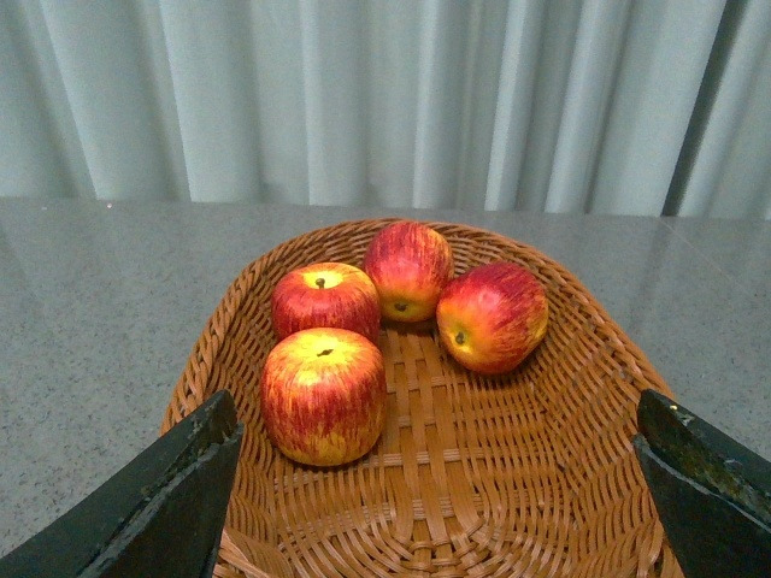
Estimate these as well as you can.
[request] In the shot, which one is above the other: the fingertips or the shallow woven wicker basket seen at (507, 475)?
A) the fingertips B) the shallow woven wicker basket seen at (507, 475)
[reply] A
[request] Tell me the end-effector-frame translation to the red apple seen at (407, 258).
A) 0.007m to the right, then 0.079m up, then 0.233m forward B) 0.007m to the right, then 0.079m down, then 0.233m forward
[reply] B
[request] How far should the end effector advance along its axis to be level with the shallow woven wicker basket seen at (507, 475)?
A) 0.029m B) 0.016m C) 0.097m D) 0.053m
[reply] C
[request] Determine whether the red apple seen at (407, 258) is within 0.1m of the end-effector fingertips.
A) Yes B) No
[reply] B
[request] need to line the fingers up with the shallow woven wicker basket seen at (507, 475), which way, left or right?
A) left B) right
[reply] B
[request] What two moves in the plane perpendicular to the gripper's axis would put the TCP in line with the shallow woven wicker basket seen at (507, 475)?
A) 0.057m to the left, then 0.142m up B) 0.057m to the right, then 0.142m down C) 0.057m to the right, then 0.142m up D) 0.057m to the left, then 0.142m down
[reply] B
